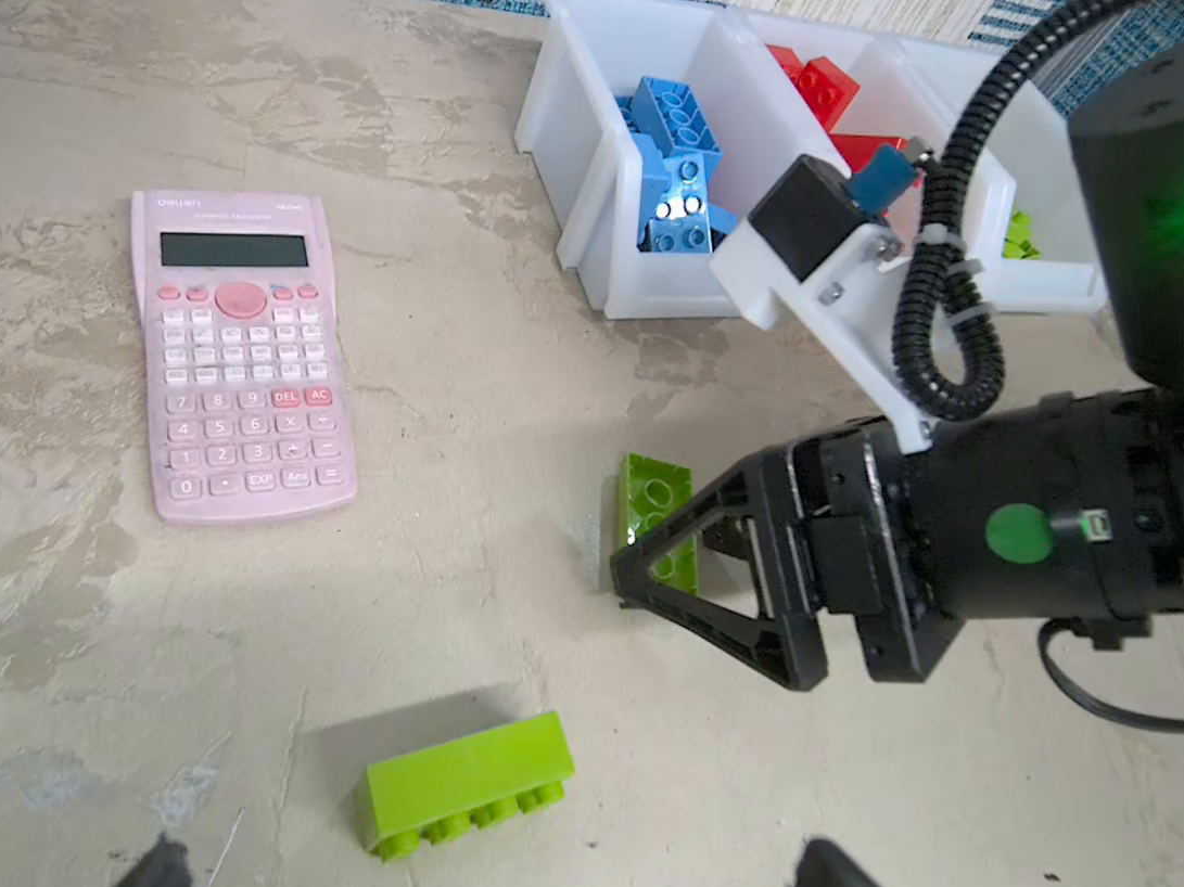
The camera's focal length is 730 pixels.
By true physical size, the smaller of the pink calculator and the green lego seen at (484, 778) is the green lego.
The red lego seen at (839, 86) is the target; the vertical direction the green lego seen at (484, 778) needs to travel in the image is up.
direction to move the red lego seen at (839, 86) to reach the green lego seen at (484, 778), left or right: left
